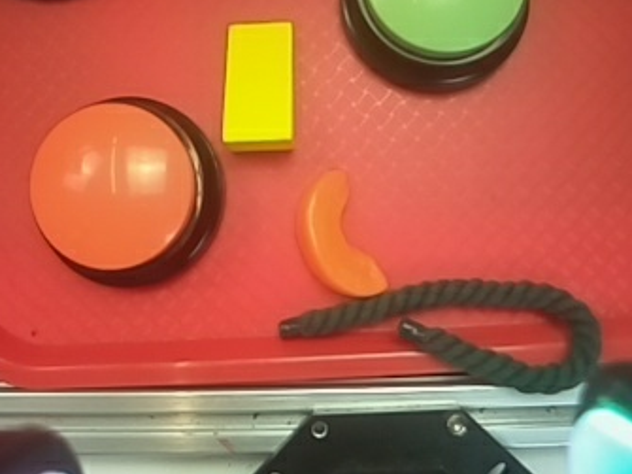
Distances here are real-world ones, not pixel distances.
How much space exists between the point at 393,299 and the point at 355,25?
0.128m

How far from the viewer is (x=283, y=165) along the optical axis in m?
0.299

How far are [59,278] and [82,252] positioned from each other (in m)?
0.041

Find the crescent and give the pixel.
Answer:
(338, 240)

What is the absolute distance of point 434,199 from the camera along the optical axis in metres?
0.298

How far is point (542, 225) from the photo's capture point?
0.974 feet

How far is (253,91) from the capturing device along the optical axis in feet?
0.929

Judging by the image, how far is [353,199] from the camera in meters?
0.298

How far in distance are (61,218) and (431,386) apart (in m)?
0.184

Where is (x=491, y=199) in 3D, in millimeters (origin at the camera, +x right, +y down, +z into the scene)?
(84, -18, 298)

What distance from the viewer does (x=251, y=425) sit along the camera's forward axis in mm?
297

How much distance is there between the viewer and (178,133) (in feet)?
0.907

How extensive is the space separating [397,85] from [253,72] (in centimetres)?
6.9

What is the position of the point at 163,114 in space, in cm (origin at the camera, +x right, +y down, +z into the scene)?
(-6.8, -5.5, 27.8)

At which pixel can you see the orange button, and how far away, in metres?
[121, 186], 0.273 metres

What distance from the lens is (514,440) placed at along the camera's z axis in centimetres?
28.5

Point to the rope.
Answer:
(491,293)
